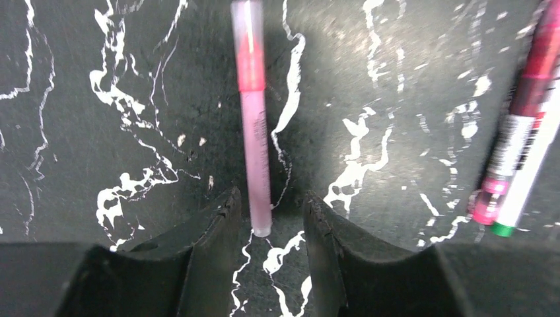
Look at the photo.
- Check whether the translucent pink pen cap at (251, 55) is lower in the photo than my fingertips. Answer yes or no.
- No.
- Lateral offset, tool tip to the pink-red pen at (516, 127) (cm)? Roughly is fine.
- It comes to 12 centimetres to the right.
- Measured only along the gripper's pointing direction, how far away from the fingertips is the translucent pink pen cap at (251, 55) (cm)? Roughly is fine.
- Around 3 centimetres to go.
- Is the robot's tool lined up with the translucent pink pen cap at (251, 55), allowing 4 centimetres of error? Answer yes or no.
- no
